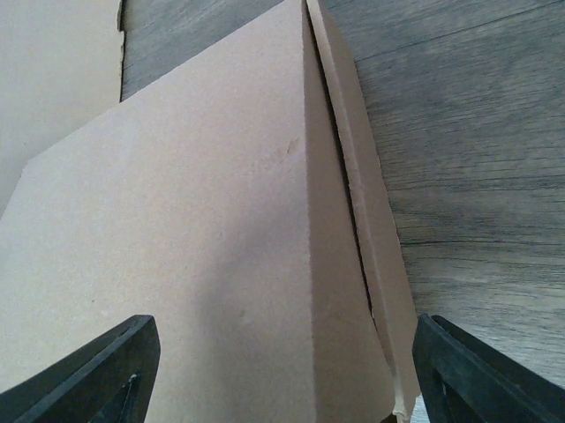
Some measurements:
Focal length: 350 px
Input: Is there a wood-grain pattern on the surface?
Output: Yes, the grey surface has a wood-grain pattern.
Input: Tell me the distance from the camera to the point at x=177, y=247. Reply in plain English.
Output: Approximately 13.8cm.
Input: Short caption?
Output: Cardboard between gripper fingers
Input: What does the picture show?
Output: A close-up of folded, plain brown cardboard on a grey wood-grain surface, with two black gripper fingers at the bottom edge.
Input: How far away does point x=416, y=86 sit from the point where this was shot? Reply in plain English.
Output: I'd estimate 18.9cm.
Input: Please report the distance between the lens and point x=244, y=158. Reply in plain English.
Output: Around 13.4cm.
